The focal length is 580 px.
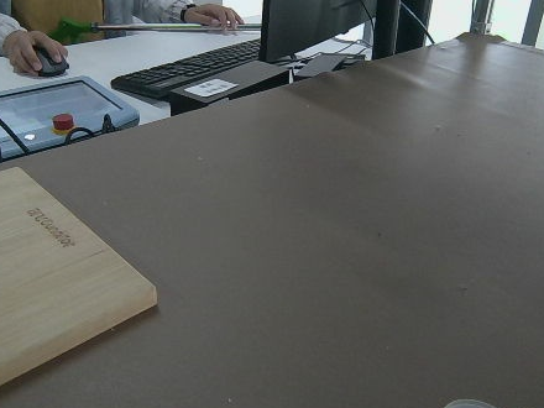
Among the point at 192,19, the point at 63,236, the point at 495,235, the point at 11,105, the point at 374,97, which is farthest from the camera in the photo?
the point at 192,19

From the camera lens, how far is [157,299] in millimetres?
442

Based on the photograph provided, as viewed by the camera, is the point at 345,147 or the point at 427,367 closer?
the point at 427,367

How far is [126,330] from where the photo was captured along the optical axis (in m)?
0.413

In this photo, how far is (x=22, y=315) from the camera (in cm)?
39.9

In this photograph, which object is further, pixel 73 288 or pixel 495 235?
pixel 495 235

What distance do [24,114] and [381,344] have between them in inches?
28.20

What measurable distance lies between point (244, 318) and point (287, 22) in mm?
576

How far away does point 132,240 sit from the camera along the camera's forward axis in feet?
1.666

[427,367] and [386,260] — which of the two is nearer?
[427,367]

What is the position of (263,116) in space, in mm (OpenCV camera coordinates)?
(-10, -115, 760)

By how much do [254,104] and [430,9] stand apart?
59.5 cm

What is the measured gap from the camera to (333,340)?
411 millimetres

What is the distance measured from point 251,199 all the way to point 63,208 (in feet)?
0.570

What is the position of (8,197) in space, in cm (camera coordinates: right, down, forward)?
(-23.5, -0.6, 52.4)

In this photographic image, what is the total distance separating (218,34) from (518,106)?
2.778 ft

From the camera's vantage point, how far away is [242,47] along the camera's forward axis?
1.297 meters

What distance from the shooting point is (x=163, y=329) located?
0.416m

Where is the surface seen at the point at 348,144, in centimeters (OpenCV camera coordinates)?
(9.3, -7.3, 69.9)

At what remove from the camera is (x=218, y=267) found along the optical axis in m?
0.480

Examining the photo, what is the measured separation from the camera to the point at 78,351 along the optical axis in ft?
1.295

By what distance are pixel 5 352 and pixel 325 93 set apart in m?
0.599

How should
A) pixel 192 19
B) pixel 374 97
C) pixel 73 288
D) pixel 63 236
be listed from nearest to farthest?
pixel 73 288 < pixel 63 236 < pixel 374 97 < pixel 192 19
